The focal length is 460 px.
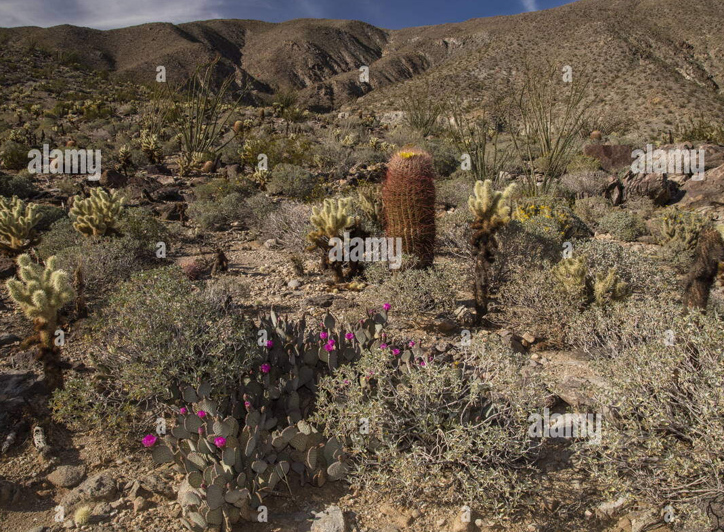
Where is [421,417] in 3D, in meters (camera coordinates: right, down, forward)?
(0.41, 1.05, 3.13)

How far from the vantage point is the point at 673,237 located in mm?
8164

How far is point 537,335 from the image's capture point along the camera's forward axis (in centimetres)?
499

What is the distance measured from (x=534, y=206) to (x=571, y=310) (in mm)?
3162

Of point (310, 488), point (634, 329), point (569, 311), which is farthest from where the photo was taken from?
point (569, 311)

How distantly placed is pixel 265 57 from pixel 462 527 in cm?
5860

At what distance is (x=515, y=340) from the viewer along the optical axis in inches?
191

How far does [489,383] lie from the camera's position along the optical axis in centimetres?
326

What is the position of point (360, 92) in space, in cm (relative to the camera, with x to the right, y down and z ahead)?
(-12, -1794, 4794)

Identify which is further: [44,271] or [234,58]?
[234,58]

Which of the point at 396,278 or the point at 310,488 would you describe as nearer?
the point at 310,488

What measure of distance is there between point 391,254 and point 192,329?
315cm

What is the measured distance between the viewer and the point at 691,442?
2.98 m

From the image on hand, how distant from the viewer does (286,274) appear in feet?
22.7

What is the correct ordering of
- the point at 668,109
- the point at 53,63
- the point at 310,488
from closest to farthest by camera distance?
the point at 310,488, the point at 668,109, the point at 53,63

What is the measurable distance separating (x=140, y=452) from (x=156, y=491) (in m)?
0.52

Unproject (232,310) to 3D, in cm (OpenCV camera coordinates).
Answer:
(-129, 45, 456)

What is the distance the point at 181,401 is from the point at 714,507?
3.65 meters

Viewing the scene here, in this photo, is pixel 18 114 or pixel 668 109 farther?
pixel 668 109

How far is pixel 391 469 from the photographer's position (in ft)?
10.00

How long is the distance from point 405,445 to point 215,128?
1561cm

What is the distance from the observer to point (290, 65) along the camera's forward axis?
173 feet

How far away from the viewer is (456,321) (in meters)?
5.44
